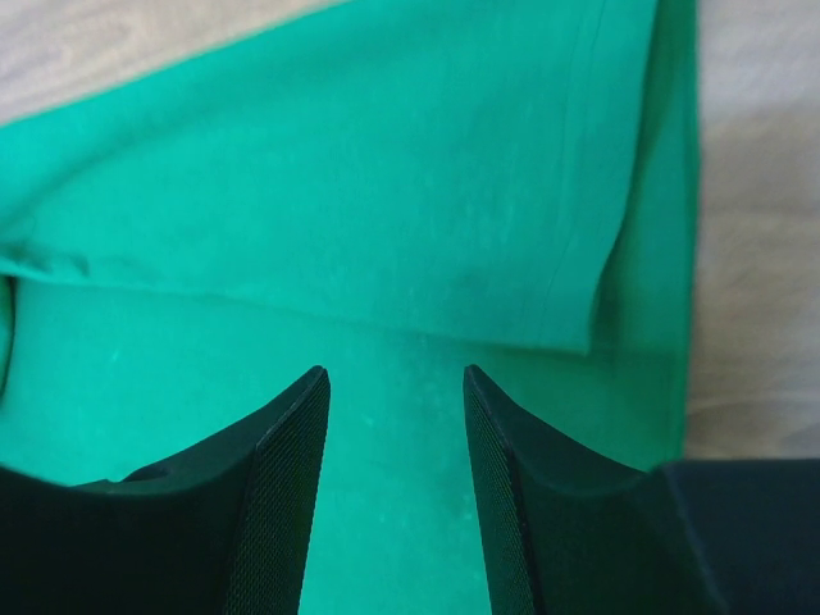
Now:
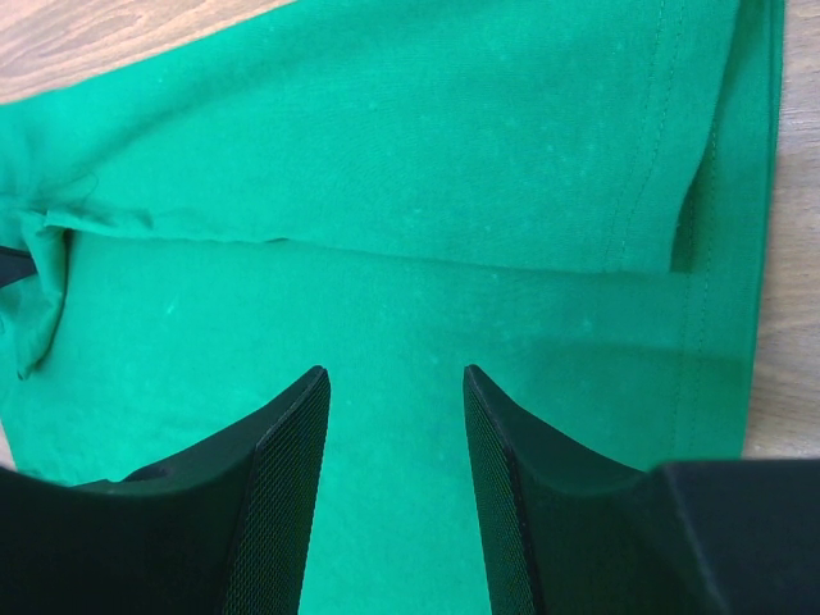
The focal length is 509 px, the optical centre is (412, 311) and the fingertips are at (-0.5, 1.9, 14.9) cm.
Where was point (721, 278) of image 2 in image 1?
[641, 363]
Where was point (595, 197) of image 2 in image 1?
[513, 269]
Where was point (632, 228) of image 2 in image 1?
[549, 304]
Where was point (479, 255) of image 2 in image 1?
[407, 320]
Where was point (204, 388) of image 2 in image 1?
[153, 437]
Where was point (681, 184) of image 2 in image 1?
[598, 259]
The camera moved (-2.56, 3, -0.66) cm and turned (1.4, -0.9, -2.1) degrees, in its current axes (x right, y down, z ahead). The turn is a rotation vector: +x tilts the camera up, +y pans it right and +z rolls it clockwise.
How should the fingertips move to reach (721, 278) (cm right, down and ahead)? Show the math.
Match in image 1: (641, 363)
Lens distortion: small
Corrected for the turn = (641, 363) rotated by (-1.4, 0.9, 2.1) degrees = (649, 385)
Parallax in y = 385 − 278 = 107 px
Pixels from centre = 385 − 311 = 74 px
Depth = (focal length × move down − pixels from centre × move ahead) / parallax = (509 × 3 − 74 × (-0.66)) / 107 = (1527 − (-48.84)) / 107 = 1575.84 / 107 = 14.7 cm
Right of the camera = (x − centre x) × depth / focal length = (721 − 412) × 14.7 / 509 = 8.9 cm
Down from the camera = (y − centre y) × depth / focal length = (278 − 311) × 14.7 / 509 = -1.0 cm
Offset = (right, down, depth) − fingertips = (8.9, -1.0, 14.7) − (-0.5, 1.9, 14.9) = (9.4, -2.9, -0.2) cm
Between the fingers? no
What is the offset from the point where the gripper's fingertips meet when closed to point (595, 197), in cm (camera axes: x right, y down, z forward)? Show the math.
Match in image 1: (513, 269)
Lens distortion: small
Corrected for the turn = (513, 269) rotated by (-1.4, 0.9, 2.1) degrees = (522, 285)
Parallax in y = 285 − 197 = 88 px
Pixels from centre = 285 − 311 = -26 px
Depth = (focal length × move down − pixels from centre × move ahead) / parallax = (509 × 3 − (-26) × (-0.66)) / 88 = (1527 − 17.16) / 88 = 1509.84 / 88 = 17.2 cm
Right of the camera = (x − centre x) × depth / focal length = (595 − 412) × 17.2 / 509 = 6.2 cm
Down from the camera = (y − centre y) × depth / focal length = (197 − 311) × 17.2 / 509 = -3.9 cm
Offset = (right, down, depth) − fingertips = (6.2, -3.9, 17.2) − (-0.5, 1.9, 14.9) = (6.7, -5.8, 2.3) cm
Between the fingers? no
